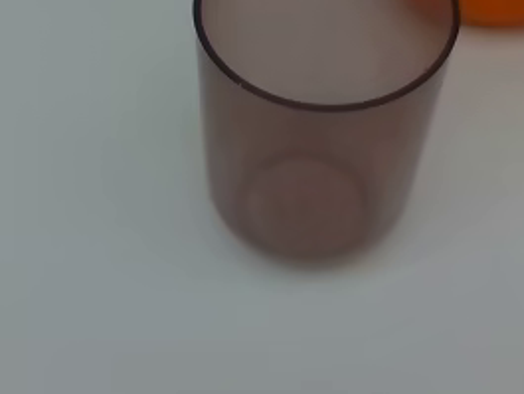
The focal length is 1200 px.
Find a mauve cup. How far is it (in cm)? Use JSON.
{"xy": [329, 16], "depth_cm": 37.7}
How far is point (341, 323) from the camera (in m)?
0.38
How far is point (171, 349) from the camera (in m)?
0.38
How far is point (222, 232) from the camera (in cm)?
40.4
